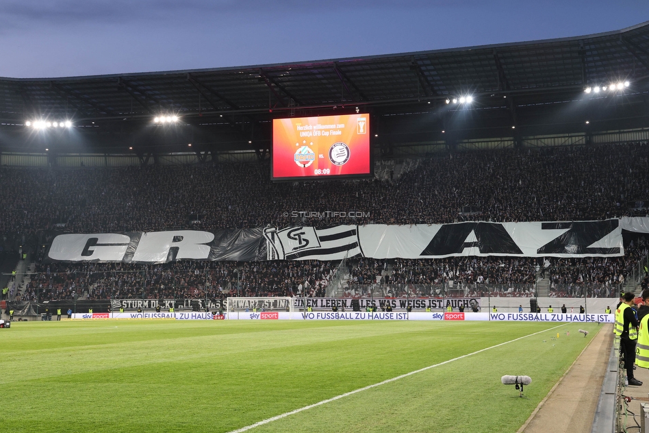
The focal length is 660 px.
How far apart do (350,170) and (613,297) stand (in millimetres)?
21598

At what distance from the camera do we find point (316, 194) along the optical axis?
2571 inches

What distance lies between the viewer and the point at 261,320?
49.6 m

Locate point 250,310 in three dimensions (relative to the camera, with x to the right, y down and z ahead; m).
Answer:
(-6.21, 7.81, 54.86)

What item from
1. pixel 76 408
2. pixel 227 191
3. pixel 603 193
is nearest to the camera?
pixel 76 408

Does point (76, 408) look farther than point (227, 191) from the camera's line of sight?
No

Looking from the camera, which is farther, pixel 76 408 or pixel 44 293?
pixel 44 293

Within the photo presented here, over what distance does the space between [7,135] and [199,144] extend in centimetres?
1980

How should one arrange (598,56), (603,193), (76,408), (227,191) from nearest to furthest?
(76,408), (598,56), (603,193), (227,191)

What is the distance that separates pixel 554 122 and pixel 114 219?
44950 mm

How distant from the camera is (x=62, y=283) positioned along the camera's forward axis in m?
61.1

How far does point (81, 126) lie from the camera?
217ft

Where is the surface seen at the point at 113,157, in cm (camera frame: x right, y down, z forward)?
(-2404, -669, 7502)

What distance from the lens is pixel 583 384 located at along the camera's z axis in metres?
13.7

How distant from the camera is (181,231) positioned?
6363 cm

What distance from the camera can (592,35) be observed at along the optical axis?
44636mm

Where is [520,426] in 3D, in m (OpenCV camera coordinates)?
(2.75, 2.95, 9.21)

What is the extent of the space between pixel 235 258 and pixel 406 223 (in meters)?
16.1

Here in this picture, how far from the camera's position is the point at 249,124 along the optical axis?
68.8 meters

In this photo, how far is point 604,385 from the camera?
42.1ft

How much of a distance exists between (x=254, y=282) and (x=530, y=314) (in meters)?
23.9

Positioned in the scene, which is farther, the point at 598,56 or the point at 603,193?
the point at 603,193

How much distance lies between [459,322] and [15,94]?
140 feet
